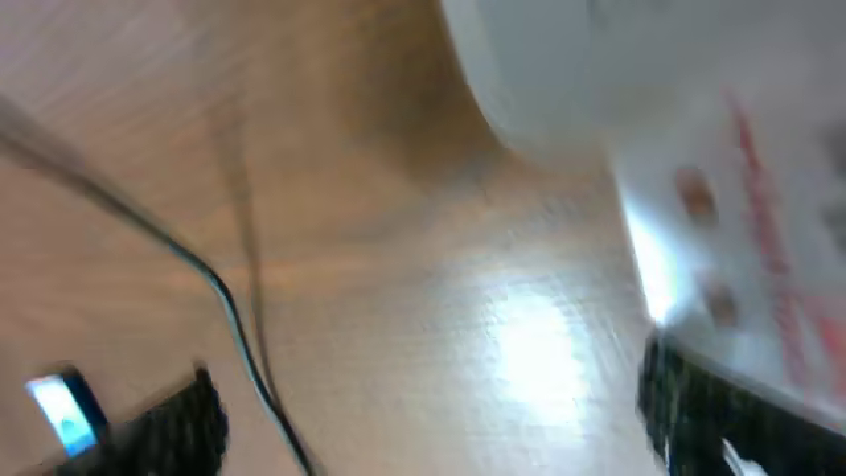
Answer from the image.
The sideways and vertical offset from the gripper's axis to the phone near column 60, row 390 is 250 mm to the left and 149 mm down.
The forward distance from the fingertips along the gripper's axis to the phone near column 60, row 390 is 150 mm.
